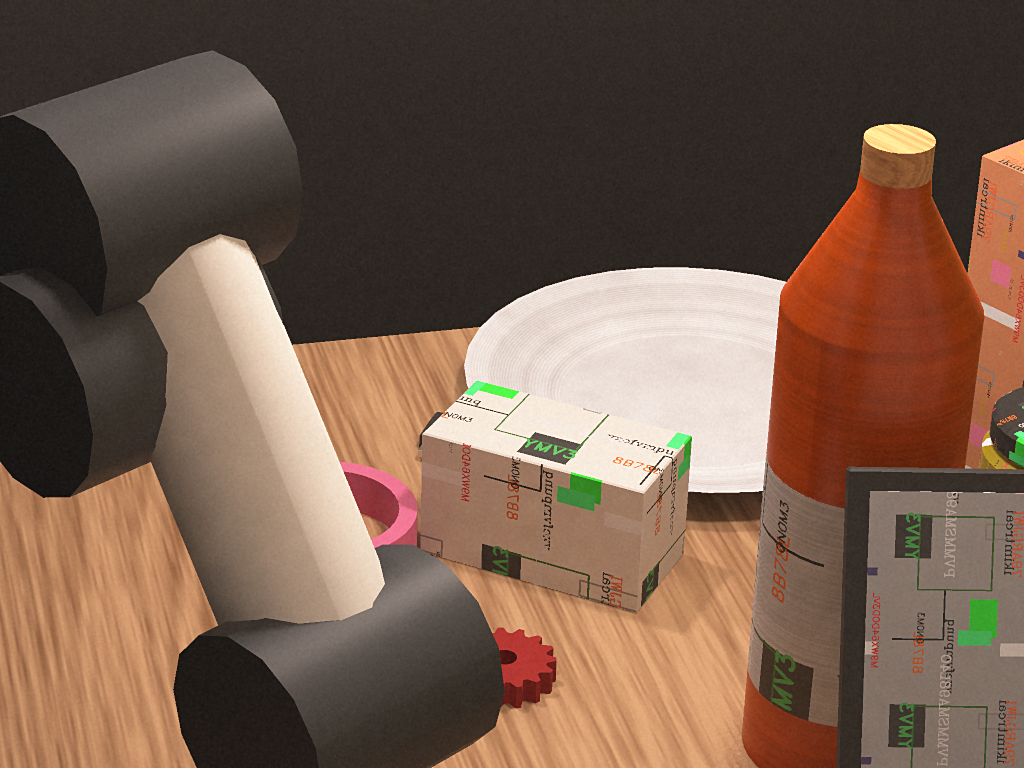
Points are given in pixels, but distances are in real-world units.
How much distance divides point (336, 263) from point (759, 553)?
0.749 metres

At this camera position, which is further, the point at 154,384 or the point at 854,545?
the point at 854,545

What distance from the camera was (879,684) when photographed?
113.5 centimetres

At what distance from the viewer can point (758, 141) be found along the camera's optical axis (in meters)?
1.967

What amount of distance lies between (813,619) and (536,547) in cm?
21.6

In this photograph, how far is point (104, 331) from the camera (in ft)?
3.081

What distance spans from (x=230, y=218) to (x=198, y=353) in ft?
0.162

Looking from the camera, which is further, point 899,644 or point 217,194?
point 899,644

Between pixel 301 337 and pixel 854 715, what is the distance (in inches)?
34.71

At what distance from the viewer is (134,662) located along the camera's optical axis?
1.331m

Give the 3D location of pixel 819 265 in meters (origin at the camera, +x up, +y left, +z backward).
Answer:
(0.050, -0.130, -1.158)

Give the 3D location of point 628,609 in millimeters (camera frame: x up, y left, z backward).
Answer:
(-114, -59, -1382)

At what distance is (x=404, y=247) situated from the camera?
6.353 ft

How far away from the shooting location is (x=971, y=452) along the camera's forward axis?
1445 mm

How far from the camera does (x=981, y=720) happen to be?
1138mm

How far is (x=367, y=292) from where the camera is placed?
6.386 feet

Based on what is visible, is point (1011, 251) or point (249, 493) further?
point (1011, 251)
